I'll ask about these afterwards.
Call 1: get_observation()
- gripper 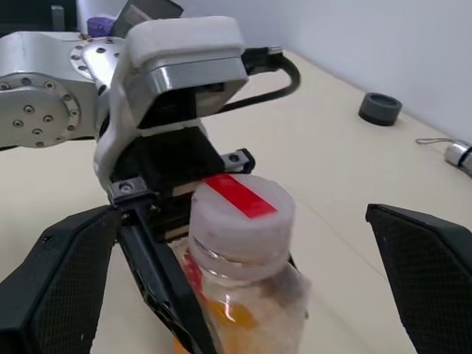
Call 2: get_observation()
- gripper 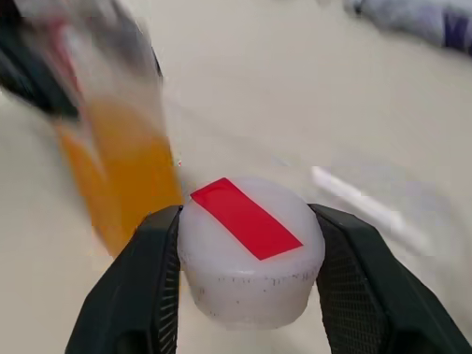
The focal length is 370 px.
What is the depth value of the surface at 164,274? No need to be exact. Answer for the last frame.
7 cm
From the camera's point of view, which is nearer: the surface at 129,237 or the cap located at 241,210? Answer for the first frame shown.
the cap located at 241,210
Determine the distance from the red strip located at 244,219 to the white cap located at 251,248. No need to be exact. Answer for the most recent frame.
1 cm
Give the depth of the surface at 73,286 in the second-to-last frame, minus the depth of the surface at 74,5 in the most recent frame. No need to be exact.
-8 cm
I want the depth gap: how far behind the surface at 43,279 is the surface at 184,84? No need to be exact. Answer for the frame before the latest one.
7 cm
